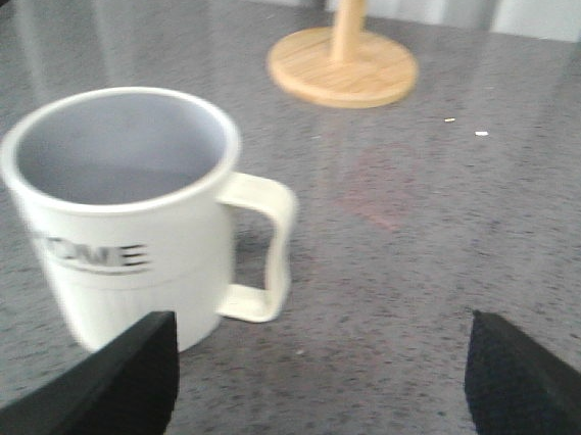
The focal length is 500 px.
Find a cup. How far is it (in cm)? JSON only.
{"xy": [132, 213], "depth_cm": 16.5}
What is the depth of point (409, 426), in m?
0.221
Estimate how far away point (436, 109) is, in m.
0.422
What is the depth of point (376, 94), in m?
0.413
